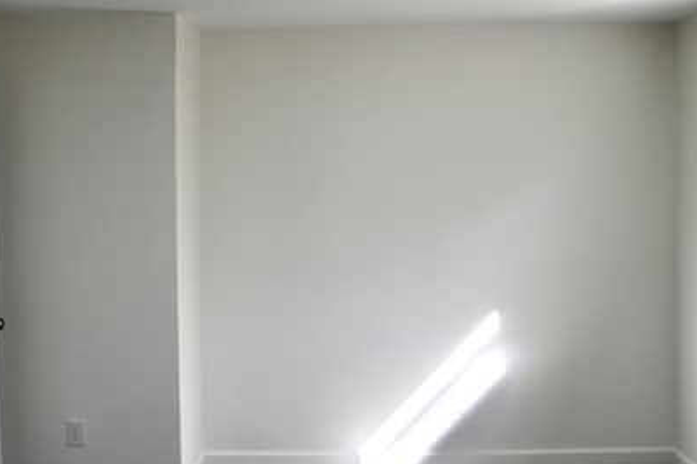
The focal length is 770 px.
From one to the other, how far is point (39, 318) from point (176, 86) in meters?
1.30

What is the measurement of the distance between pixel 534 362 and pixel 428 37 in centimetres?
183

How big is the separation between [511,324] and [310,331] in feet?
3.58

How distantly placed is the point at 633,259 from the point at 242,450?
2361mm

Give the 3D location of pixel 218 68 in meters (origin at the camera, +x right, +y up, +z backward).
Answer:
(-0.69, 0.87, -4.10)

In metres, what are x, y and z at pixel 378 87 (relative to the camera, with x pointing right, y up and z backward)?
(0.16, 0.77, -4.06)

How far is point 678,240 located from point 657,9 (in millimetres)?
1225

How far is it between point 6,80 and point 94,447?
1809 mm

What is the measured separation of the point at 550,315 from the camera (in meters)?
4.08

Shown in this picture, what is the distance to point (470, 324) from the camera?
4114 mm

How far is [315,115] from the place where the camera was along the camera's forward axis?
409 cm

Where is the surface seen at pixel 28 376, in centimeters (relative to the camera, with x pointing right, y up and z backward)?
(-154, -70, -381)

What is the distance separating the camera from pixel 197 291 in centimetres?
411

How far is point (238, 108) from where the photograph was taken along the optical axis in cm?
411

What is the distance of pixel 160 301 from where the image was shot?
147 inches

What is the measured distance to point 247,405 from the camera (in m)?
4.19

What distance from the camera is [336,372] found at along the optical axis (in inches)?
164

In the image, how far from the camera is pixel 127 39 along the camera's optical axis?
3.68 metres
